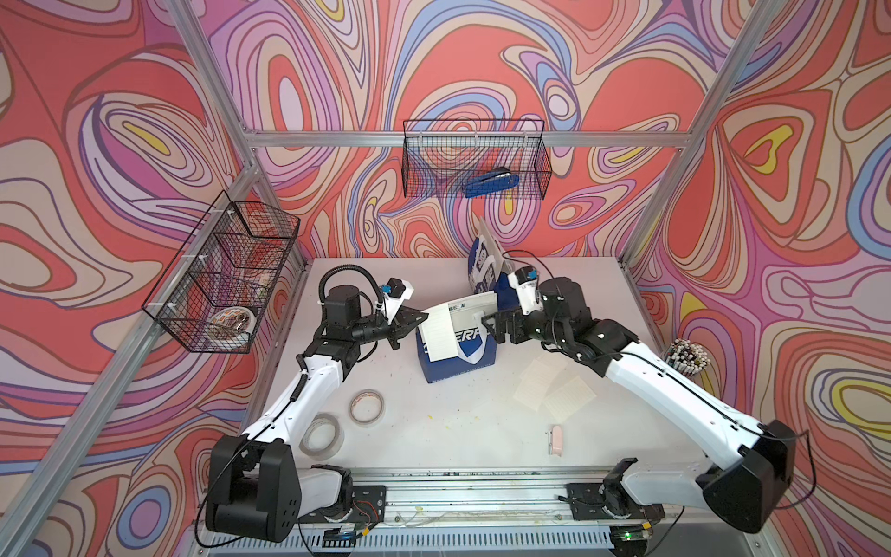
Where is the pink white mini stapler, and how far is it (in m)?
(557, 431), 0.820 m
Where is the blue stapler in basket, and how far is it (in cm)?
(497, 180), 91.0 cm
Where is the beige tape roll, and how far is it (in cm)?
(366, 407), 89.0 cm
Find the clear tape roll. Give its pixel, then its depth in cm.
(305, 445), 82.3 cm
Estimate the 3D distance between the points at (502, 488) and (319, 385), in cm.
51.4
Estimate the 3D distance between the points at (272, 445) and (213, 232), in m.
0.556
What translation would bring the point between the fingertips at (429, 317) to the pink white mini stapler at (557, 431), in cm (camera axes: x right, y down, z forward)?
30.6, 27.9, 5.1
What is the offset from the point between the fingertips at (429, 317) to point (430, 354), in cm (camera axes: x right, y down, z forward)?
0.1, 9.0, 4.1
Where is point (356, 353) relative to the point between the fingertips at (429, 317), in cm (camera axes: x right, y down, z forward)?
-13.1, 5.9, -12.6
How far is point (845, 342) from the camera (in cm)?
56.9
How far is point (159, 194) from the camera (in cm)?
65.3
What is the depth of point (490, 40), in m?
0.775
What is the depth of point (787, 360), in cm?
66.7
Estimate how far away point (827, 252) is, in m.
0.599
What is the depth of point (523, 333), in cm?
67.0
